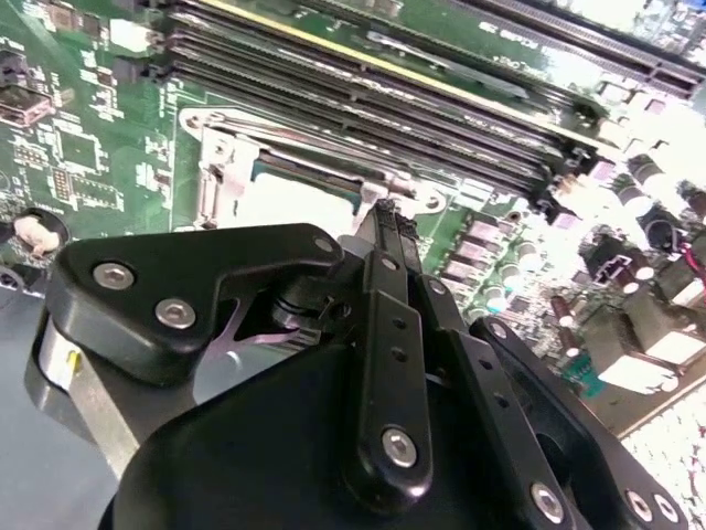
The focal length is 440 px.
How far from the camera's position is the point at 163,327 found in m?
0.068

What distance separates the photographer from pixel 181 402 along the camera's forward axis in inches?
2.78

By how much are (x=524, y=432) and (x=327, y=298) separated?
53 mm

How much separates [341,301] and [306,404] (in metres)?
0.040

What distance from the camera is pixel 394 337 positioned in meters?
0.086

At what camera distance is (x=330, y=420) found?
71mm

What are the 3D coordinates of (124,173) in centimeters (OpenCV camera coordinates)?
(-9.3, -3.6, 17.8)

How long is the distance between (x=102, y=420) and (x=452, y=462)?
2.25 inches

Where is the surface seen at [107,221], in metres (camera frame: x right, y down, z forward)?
(-0.110, -0.019, 0.196)

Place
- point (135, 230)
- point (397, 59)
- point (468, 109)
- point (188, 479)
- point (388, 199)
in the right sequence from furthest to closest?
point (135, 230) → point (388, 199) → point (468, 109) → point (397, 59) → point (188, 479)

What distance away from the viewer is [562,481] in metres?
0.089

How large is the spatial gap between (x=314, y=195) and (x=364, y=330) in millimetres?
89

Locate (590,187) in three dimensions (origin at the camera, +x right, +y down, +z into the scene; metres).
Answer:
(0.078, -0.025, 0.141)

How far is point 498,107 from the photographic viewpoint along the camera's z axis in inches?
4.39

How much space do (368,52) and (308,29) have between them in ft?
0.053

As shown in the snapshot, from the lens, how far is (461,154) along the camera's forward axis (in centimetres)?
15.3

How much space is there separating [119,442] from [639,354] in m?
0.182

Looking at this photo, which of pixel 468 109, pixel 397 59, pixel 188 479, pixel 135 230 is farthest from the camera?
pixel 135 230

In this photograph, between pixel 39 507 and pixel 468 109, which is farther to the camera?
pixel 39 507

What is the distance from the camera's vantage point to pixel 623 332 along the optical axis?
0.179 metres

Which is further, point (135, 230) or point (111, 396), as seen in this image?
point (135, 230)

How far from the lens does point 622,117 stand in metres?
0.140

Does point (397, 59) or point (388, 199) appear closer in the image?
point (397, 59)
